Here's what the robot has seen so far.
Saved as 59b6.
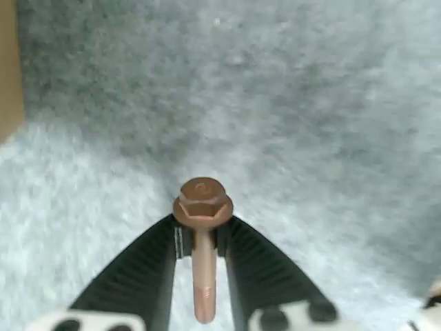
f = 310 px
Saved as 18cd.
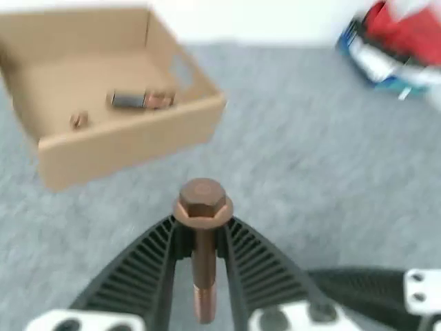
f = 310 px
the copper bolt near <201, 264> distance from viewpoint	12.7 cm
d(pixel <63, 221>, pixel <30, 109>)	14.2 cm
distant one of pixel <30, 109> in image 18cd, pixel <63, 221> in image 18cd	pixel <30, 109> in image 18cd
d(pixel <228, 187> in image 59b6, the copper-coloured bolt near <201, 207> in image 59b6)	4.7 cm
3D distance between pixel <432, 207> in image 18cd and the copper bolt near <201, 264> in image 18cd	44.6 cm
